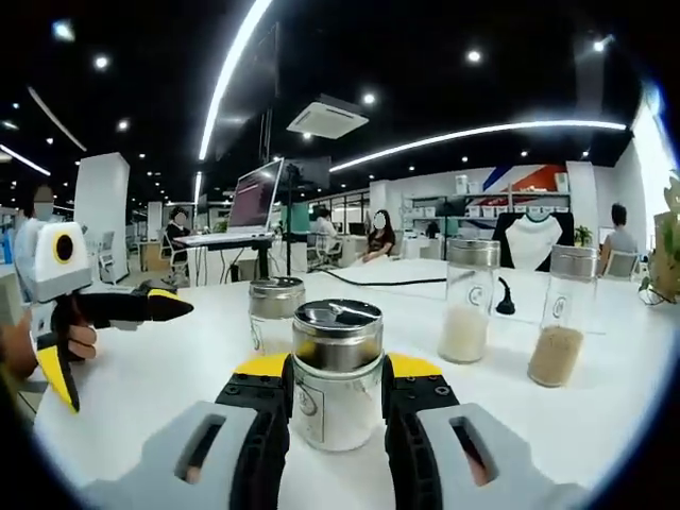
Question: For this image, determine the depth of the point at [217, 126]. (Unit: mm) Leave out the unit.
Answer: 812

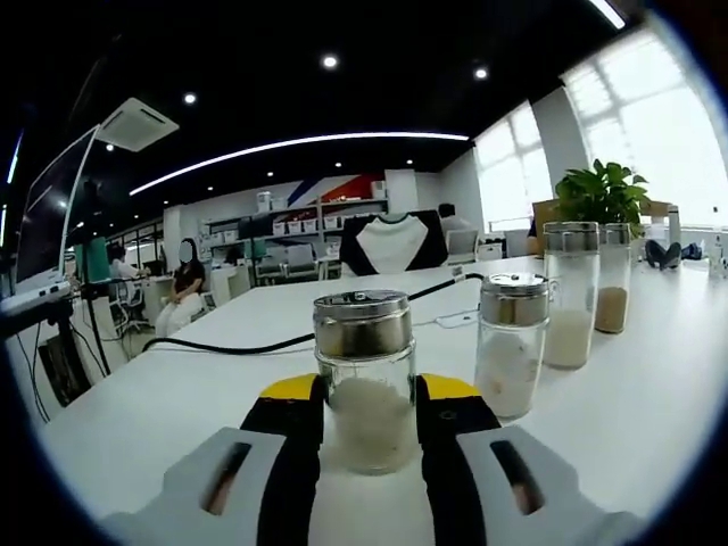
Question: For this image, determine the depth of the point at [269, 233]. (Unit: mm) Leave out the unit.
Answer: 3221

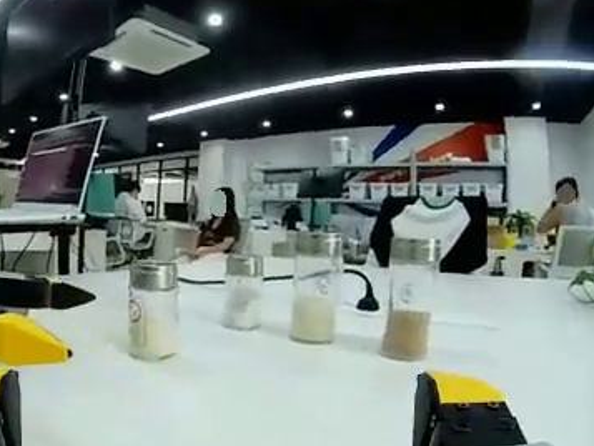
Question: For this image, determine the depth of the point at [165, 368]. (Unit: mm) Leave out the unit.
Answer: 264

